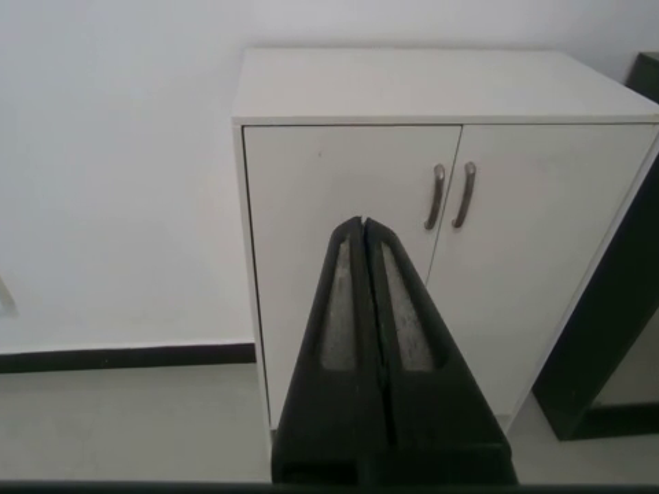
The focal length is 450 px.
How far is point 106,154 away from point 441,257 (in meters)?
0.616

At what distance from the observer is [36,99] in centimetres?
74.8

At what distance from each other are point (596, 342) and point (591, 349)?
1.05 inches

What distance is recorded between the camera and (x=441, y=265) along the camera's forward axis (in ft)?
2.182

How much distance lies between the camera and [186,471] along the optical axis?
3.282 ft

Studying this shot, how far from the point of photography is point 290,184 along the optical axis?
540 millimetres

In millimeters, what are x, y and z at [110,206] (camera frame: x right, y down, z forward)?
(-429, -79, 883)

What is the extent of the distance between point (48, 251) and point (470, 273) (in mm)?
837

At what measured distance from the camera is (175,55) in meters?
0.727

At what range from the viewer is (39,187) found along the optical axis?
845mm

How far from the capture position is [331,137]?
1.679 feet

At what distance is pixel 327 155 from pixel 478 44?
417 mm

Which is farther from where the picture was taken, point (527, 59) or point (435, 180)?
point (527, 59)

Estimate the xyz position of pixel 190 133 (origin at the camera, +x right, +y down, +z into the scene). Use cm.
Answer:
(-24.7, -20.1, 80.4)

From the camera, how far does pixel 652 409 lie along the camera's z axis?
1.066m

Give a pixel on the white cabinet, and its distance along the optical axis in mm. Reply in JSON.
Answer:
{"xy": [440, 261], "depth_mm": 659}

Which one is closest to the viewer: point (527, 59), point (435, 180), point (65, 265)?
point (435, 180)

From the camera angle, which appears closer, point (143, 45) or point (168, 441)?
point (143, 45)
